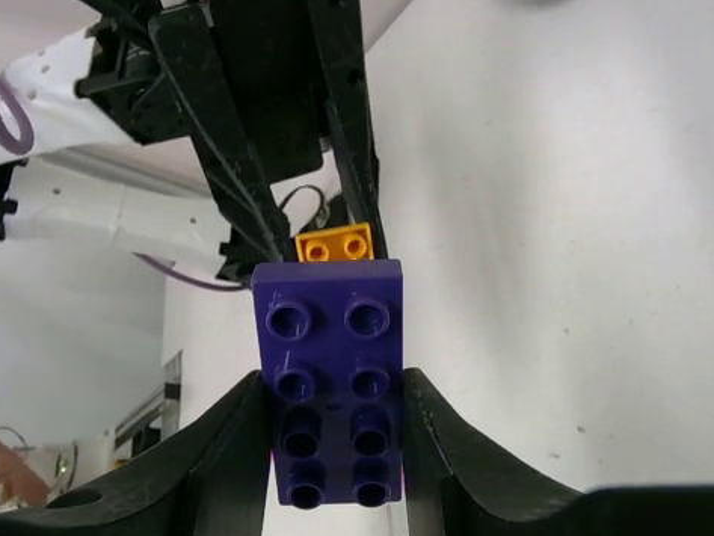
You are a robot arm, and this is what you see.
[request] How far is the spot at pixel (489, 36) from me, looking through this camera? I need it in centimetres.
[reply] 57.2 centimetres.
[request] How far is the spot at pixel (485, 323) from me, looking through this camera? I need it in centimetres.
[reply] 48.7 centimetres.
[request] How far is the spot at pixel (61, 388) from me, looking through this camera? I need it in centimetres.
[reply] 152.1 centimetres.
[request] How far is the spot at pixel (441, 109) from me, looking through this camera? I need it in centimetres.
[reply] 60.7 centimetres.
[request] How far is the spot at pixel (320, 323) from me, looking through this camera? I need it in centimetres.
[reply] 12.8 centimetres.
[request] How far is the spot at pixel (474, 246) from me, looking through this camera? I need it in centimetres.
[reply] 51.9 centimetres.
